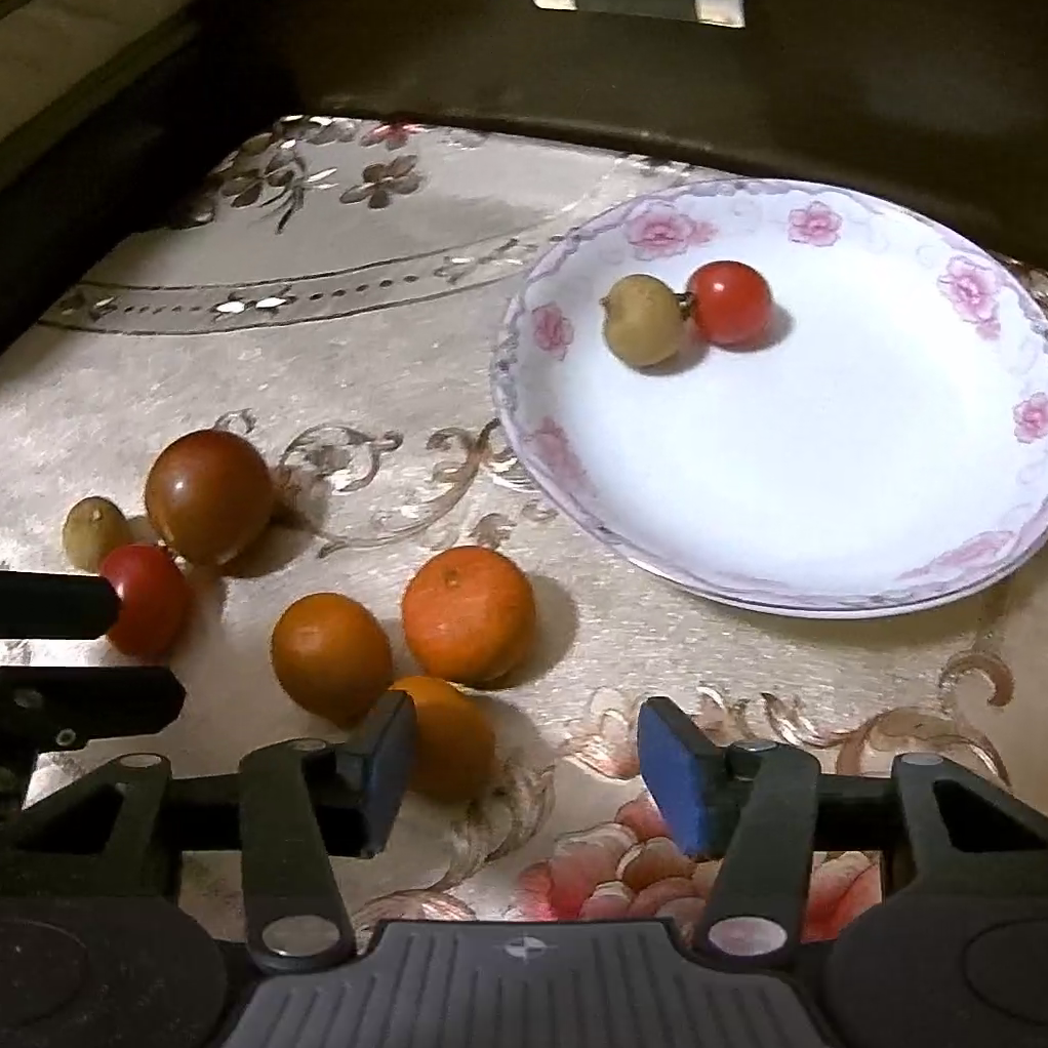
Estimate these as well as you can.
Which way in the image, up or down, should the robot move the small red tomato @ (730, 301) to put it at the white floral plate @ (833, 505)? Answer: Down
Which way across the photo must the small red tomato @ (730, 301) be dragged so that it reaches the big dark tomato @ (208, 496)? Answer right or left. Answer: Left
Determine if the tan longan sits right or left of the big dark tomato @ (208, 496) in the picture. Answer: Right
